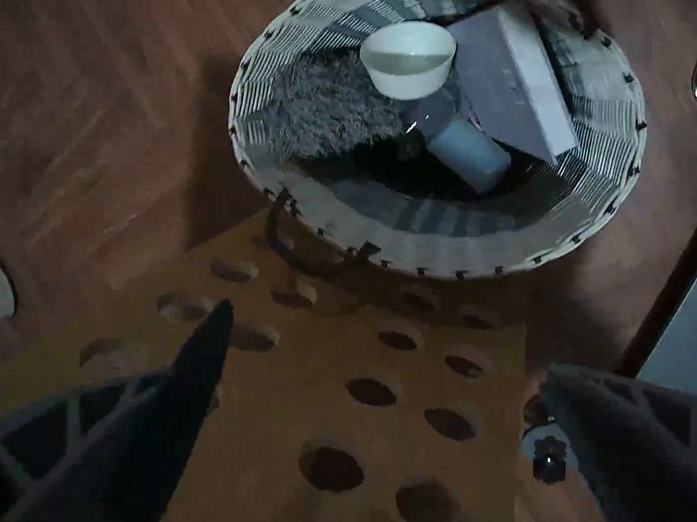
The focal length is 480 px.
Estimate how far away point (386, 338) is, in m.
0.562
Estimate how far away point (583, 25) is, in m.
0.396
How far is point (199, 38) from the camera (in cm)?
84.8
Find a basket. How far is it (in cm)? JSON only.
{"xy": [510, 232], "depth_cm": 54.7}
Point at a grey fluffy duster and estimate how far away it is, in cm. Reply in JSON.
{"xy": [325, 109], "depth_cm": 55.2}
